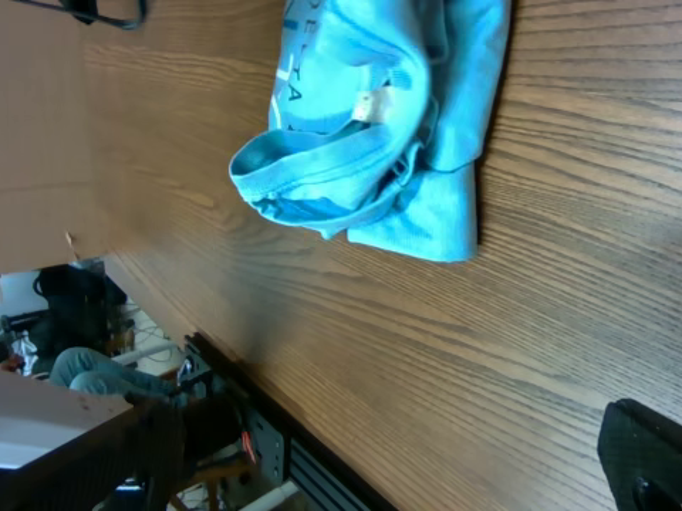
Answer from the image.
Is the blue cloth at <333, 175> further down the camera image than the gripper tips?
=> no
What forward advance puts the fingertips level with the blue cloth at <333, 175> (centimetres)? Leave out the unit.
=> 20.1
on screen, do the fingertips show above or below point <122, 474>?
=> above
